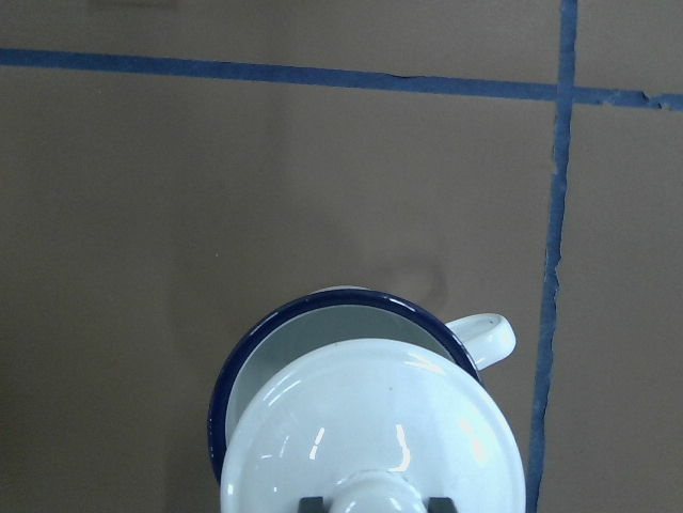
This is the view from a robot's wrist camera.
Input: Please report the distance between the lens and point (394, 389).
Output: 5.9 inches
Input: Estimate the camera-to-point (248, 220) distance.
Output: 11.5 inches
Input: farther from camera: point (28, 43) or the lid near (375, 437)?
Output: point (28, 43)
